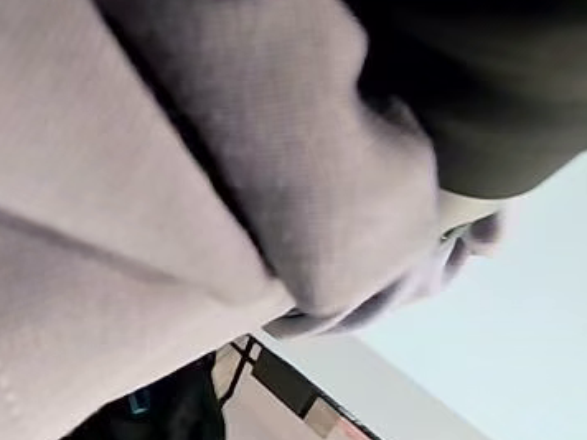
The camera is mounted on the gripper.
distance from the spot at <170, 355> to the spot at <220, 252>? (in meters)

0.019 metres

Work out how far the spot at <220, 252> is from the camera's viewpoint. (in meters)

0.065 metres

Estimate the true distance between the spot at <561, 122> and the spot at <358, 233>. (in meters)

0.030 metres

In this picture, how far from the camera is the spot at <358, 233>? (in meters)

0.068 metres

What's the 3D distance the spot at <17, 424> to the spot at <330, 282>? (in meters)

0.044 metres

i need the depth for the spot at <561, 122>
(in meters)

0.069 metres

